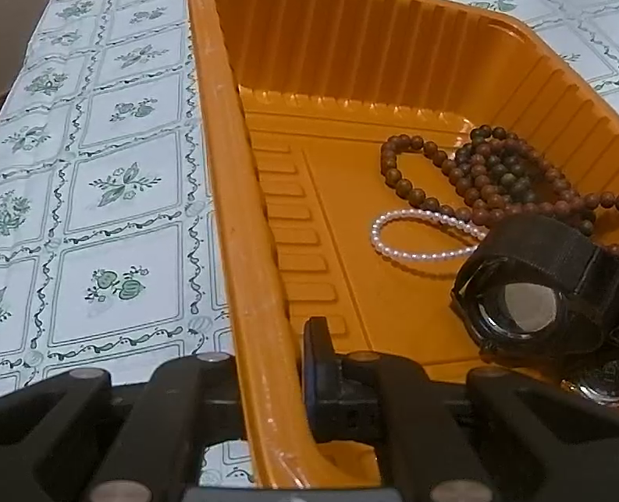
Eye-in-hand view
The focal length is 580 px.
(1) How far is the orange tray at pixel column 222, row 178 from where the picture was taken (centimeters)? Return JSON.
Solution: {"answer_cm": 14.4}
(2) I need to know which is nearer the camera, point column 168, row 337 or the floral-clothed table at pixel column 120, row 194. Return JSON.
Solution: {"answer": "point column 168, row 337"}
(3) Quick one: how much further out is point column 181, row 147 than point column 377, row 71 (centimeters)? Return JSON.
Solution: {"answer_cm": 7.2}
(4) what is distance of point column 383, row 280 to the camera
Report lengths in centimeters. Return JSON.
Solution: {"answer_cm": 22.2}
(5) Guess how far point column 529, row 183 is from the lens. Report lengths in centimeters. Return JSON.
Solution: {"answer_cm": 26.1}
